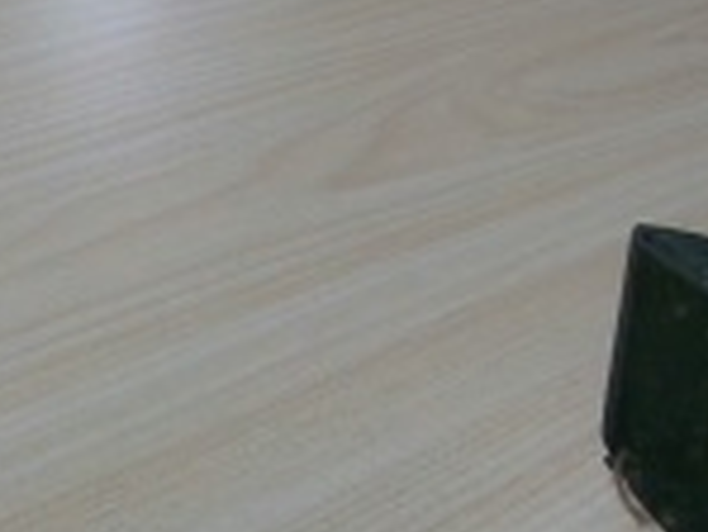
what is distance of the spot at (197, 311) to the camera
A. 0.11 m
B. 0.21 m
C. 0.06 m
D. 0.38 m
B
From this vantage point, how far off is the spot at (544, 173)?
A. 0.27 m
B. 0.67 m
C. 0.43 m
A
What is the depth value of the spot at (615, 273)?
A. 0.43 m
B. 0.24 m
B
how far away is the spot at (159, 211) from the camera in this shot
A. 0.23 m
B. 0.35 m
A
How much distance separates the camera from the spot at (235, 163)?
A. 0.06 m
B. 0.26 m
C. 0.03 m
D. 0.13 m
B
